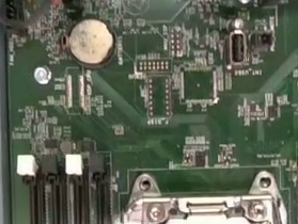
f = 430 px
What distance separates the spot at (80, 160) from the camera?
7.2 in
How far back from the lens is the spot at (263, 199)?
7.5 in
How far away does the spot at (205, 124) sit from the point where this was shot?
7.7 in
